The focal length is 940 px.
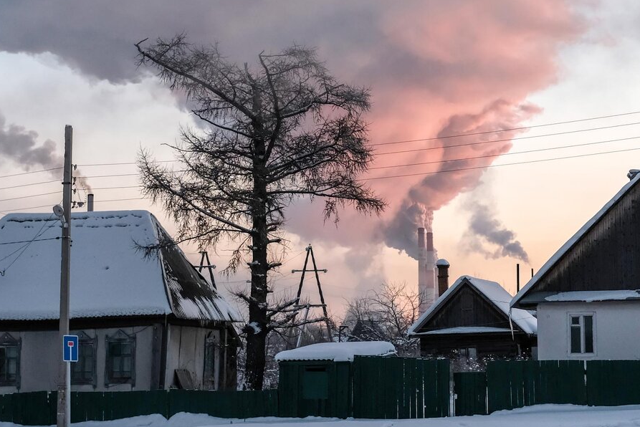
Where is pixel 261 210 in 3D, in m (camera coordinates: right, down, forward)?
(-1.92, -0.09, 31.37)

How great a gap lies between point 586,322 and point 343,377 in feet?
27.1

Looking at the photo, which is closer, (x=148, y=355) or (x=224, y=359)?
(x=148, y=355)

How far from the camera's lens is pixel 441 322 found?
4959 cm

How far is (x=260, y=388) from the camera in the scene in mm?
31435

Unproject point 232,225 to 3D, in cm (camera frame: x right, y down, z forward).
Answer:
(-294, 39, 3188)

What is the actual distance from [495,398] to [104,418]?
39.2 ft

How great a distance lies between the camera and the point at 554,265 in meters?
29.7

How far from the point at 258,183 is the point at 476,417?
36.1 ft

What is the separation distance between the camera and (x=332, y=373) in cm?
2687

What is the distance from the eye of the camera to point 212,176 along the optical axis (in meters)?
31.5

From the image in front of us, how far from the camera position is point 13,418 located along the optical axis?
30209 mm

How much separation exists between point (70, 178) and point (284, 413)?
9168mm

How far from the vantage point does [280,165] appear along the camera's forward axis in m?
32.1

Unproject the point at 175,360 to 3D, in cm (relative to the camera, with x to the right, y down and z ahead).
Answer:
(-503, 513, 3323)

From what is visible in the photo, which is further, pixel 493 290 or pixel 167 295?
pixel 493 290

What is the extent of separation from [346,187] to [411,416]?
8950 millimetres

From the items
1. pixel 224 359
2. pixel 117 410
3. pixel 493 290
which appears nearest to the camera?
pixel 117 410

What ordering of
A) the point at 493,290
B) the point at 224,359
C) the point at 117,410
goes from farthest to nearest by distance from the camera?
the point at 493,290 → the point at 224,359 → the point at 117,410

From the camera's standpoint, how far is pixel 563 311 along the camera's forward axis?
29.5 metres

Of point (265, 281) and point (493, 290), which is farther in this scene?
point (493, 290)

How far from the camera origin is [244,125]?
105 ft

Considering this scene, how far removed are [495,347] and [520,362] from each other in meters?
23.2
